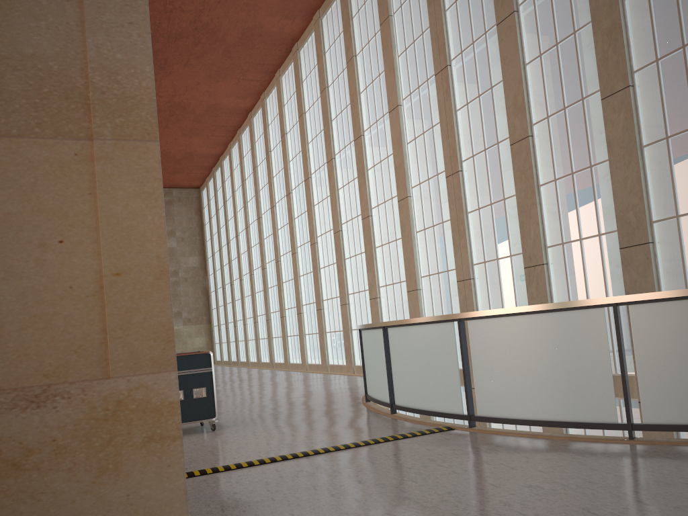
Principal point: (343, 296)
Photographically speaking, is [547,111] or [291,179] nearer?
[547,111]

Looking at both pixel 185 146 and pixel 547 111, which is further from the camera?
pixel 185 146

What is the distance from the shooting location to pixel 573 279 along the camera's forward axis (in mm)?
15170

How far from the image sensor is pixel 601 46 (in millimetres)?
13721

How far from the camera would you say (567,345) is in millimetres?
7744

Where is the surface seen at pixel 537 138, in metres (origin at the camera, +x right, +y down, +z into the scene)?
(5.22, -4.28, 16.01)

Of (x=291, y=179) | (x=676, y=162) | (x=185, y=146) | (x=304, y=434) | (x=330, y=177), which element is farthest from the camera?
(x=185, y=146)

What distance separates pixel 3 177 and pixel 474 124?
1584 centimetres

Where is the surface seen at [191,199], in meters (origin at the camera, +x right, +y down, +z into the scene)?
(-15.25, -9.69, 59.31)

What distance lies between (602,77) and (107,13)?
12.0 meters

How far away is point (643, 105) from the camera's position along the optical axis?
511 inches

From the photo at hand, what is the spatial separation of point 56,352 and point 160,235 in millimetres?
1307

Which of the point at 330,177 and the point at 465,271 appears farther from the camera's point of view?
the point at 330,177

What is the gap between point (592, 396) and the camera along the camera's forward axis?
7528mm

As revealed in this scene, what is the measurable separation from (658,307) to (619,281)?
7354mm

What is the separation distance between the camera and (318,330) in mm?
31639

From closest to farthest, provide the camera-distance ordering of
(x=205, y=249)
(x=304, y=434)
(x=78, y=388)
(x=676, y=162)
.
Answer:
1. (x=78, y=388)
2. (x=304, y=434)
3. (x=676, y=162)
4. (x=205, y=249)

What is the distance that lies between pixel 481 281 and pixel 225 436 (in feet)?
35.2

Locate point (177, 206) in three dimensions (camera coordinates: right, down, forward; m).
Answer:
(-16.42, -8.93, 58.72)

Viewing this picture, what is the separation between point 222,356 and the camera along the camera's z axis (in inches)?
2166

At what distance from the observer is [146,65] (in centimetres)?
538

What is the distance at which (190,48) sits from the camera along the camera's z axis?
103ft

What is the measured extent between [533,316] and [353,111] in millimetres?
19956
